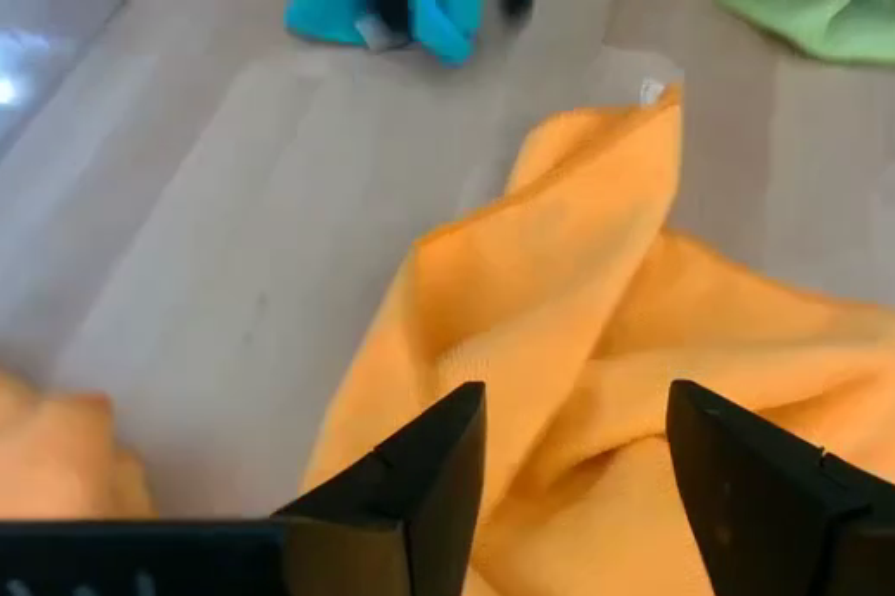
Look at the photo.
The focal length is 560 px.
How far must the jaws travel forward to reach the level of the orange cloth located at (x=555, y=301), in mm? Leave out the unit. 112
